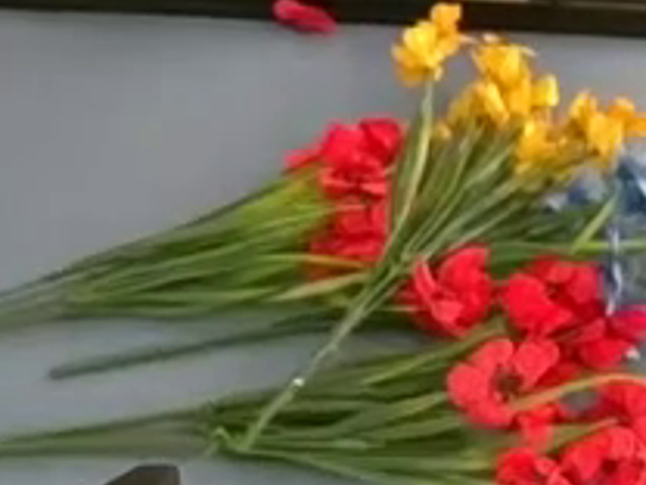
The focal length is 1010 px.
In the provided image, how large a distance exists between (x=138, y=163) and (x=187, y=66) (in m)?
0.09

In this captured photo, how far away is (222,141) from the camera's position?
1.741ft

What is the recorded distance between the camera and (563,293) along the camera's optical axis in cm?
40.8

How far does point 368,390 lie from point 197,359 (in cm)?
7.7

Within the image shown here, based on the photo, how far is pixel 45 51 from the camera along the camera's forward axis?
0.58 m

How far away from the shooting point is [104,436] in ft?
1.27

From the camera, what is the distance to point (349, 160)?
46.7 cm

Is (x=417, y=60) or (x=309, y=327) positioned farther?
(x=417, y=60)

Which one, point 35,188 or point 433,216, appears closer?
point 433,216

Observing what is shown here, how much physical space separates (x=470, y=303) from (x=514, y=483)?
0.249 feet

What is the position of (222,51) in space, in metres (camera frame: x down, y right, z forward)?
(-0.106, -0.055, 0.591)

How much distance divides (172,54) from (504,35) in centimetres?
20.1

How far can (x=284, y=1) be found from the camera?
60.9 cm

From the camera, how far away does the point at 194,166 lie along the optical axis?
51.4 centimetres

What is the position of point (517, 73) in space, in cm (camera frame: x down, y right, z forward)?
(-8.5, 9.9, 51.7)

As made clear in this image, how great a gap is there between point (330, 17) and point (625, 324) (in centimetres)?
29.0

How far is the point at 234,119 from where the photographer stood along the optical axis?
0.55 m

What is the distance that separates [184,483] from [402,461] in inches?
3.22

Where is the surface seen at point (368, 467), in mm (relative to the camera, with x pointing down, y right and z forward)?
(85, 18, 376)

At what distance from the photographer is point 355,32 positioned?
0.62 metres
